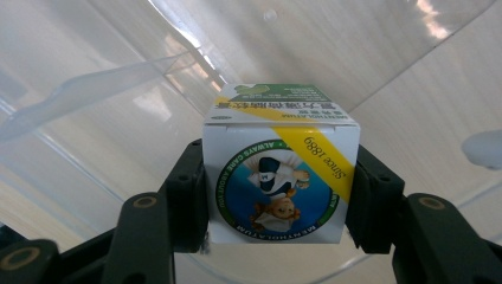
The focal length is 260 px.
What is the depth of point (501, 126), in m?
0.155
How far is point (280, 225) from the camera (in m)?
0.079
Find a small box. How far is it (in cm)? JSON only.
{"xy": [281, 136], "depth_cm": 7.0}
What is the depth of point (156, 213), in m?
0.064
